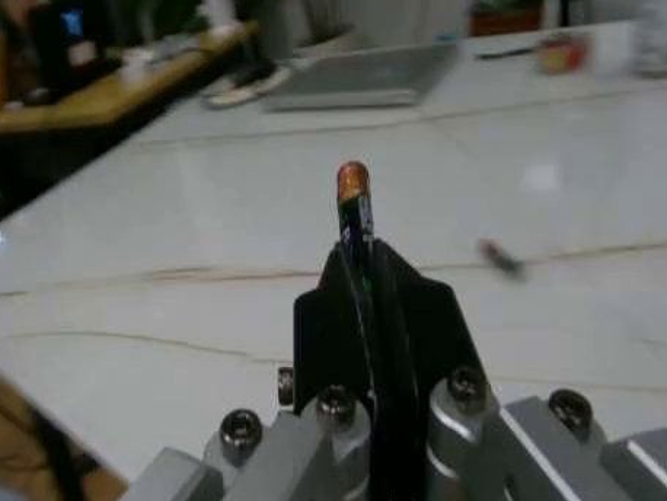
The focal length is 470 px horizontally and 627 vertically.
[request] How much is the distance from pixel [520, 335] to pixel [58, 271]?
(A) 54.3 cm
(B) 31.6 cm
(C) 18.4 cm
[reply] A
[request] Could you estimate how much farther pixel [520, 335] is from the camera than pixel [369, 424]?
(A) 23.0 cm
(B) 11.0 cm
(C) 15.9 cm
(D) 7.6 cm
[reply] A
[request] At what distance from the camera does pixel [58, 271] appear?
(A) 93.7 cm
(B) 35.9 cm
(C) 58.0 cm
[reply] C
